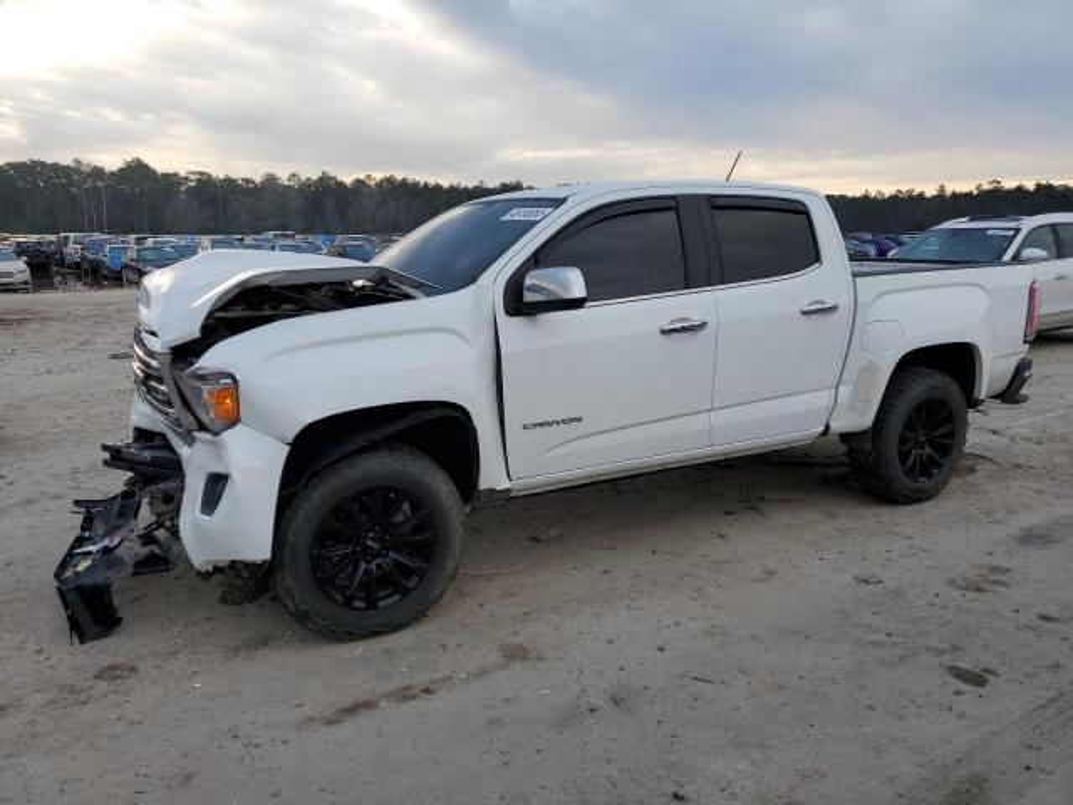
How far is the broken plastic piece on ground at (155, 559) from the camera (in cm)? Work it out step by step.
Endpoints: (132, 564), (174, 564)
Physical size: about 19.0 cm
Apparent size = 174 - 132 = 42 px
Focal length: about 870 px
Depth = focal length * physical size / apparent size = 870 * 19.0 / 42 = 393.6 cm
